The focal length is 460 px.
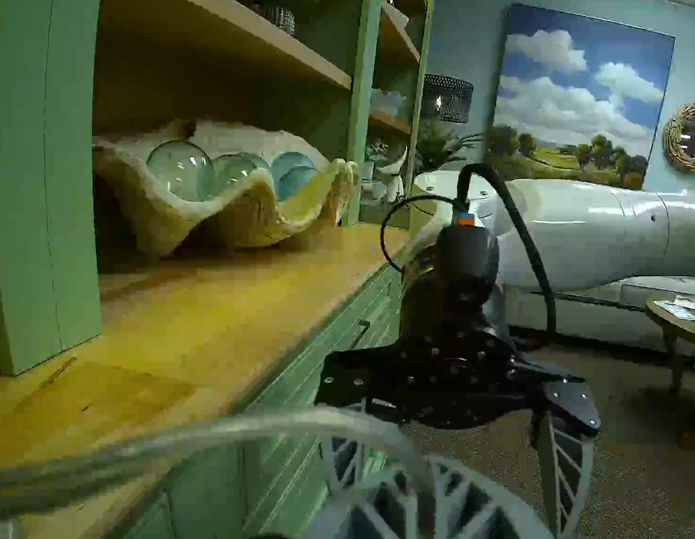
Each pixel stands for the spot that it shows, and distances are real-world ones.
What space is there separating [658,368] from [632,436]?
975 millimetres

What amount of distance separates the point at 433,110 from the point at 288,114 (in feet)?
7.317

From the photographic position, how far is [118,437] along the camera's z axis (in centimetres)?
28.2

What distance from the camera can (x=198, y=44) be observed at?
0.791 metres

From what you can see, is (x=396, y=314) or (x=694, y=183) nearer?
(x=396, y=314)

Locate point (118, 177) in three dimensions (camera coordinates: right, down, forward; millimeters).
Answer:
(-285, -117, 591)

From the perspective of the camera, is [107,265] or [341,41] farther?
[341,41]

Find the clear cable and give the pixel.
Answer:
(219, 439)

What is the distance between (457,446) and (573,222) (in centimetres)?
139.0

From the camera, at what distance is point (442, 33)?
3.227m

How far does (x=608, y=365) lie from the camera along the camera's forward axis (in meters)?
2.342

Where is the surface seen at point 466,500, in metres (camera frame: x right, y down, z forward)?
(0.024, 0.049, 0.088)

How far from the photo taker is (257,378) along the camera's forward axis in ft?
1.270

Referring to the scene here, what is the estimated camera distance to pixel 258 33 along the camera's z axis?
0.686 m

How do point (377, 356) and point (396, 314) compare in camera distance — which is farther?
point (396, 314)

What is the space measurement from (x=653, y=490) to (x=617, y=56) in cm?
287.8

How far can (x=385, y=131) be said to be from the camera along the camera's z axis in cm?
175.5

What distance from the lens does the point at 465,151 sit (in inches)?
131.03
